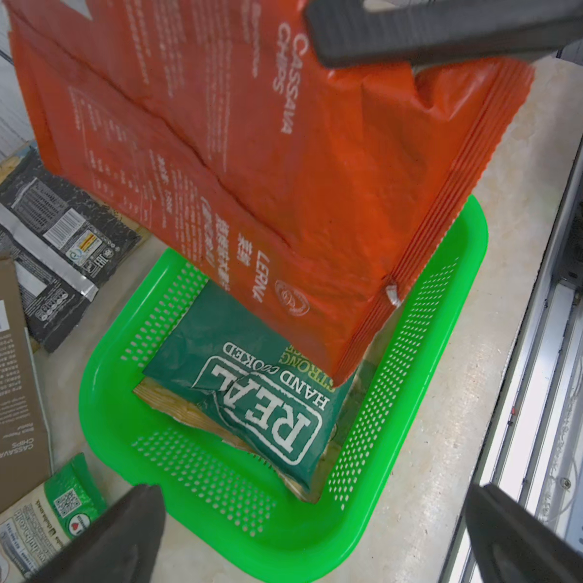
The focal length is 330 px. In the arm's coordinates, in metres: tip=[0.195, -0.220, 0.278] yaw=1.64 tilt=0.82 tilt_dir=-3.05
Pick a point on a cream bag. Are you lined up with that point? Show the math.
Cream bag: pixel (175, 411)
Going straight down, the gripper lands at: (309, 452)
Error right in the picture ≈ -0.130 m
Error up in the picture ≈ 0.034 m
Picture right, in the arm's axes = (cos(yaw), sin(yaw)) = (cos(1.64), sin(1.64)) = (-0.069, 0.998)
Picture up, in the arm's axes = (-sin(yaw), cos(yaw)) = (-0.998, -0.069)
Move = error right * picture right + error up * picture up = -0.130 * (-0.069, 0.998) + 0.034 * (-0.998, -0.069) = (-0.025, -0.132) m
Target = tip + move = (0.195, -0.220) + (-0.025, -0.132) = (0.170, -0.352) m
Distance to move = sqrt((-0.025)^2 + (-0.132)^2) = 0.134 m
Lined up (within 0.02 m)? 0.134 >= 0.02, so no
